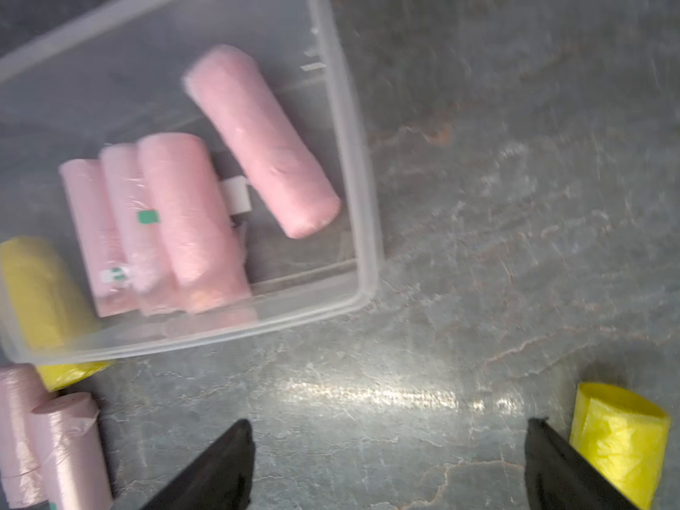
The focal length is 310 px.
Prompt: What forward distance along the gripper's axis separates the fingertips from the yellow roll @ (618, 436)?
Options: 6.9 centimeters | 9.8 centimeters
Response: 6.9 centimeters

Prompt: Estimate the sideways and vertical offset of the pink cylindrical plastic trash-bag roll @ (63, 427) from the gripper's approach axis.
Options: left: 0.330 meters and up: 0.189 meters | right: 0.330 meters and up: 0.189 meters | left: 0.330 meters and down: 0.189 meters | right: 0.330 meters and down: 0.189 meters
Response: left: 0.330 meters and down: 0.189 meters

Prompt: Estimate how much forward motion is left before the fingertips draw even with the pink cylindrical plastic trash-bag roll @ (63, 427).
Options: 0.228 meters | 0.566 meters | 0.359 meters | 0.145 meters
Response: 0.145 meters

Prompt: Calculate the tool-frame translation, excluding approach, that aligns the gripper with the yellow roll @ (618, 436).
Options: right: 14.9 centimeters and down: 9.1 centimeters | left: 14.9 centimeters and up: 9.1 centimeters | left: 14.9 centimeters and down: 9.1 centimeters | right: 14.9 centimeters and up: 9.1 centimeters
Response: right: 14.9 centimeters and down: 9.1 centimeters

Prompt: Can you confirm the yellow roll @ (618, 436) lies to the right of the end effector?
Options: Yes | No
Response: Yes

